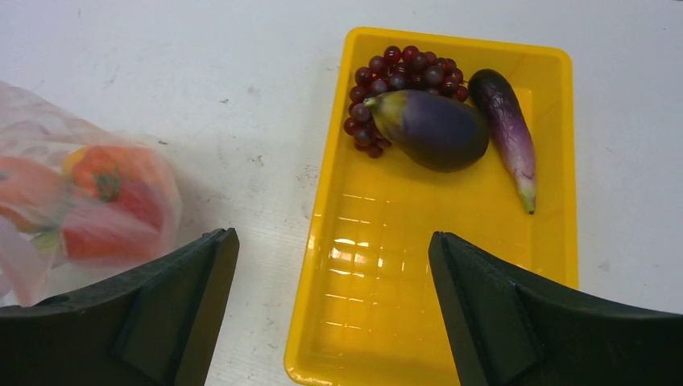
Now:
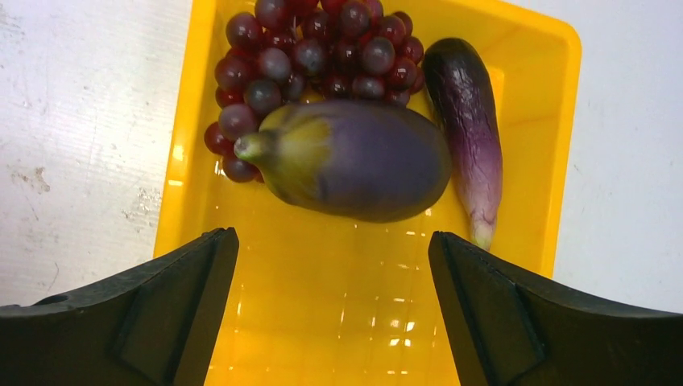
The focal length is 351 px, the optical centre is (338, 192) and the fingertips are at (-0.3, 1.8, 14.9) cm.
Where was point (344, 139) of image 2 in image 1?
[413, 106]
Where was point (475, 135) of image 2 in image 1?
[506, 119]
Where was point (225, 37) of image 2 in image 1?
[353, 80]
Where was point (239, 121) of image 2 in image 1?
[362, 111]
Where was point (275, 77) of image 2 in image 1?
[379, 93]
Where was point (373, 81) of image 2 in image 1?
[432, 90]
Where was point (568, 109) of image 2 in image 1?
[566, 98]
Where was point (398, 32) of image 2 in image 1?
[445, 65]
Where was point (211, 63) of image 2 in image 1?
[347, 93]
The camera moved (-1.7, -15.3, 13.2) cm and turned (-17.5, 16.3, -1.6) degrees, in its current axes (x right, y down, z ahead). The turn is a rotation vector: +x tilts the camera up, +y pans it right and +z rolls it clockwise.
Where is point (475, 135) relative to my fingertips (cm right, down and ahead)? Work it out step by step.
Same point in image 1: (506, 119)
Lens distortion: small
With the camera's turn undone = (506, 119) rotated by (17.5, -16.3, 1.6) degrees = (410, 12)
Parallax in y = 12 - 135 = -123 px
Pixels from centre = 12 - 192 = -180 px
Depth = (focal length * move down - pixels from centre * move ahead) / parallax = (351 * (-15.3) - (-180) * 13.2) / (-123) = (-5370.3 - (-2376)) / (-123) = -2994.3 / (-123) = 24.3 cm
Right of the camera = (x - centre x) * depth / focal length = (475 - 338) * 24.3 / 351 = 9.5 cm
Down from the camera = (y - centre y) * depth / focal length = (135 - 192) * 24.3 / 351 = -3.9 cm
From the fingertips = (right, down, depth) - fingertips = (9.5, -3.9, 24.3) - (-0.3, 1.8, 14.9) = (9.8, -5.7, 9.4) cm
Between the fingers? no
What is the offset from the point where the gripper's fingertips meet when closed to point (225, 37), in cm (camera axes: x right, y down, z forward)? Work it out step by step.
Same point in image 1: (353, 80)
Lens distortion: small
With the camera's turn undone = (353, 80) rotated by (17.5, -16.3, 1.6) degrees = (250, -63)
Parallax in y = -63 - 37 = -100 px
Pixels from centre = -63 - 192 = -255 px
Depth = (focal length * move down - pixels from centre * move ahead) / parallax = (351 * (-15.3) - (-255) * 13.2) / (-100) = (-5370.3 - (-3366)) / (-100) = -2004.3 / (-100) = 20.0 cm
Right of the camera = (x - centre x) * depth / focal length = (225 - 338) * 20.0 / 351 = -6.4 cm
Down from the camera = (y - centre y) * depth / focal length = (37 - 192) * 20.0 / 351 = -8.8 cm
From the fingertips = (right, down, depth) - fingertips = (-6.4, -8.8, 20.0) - (-0.3, 1.8, 14.9) = (-6.1, -10.6, 5.1) cm
Between the fingers? no
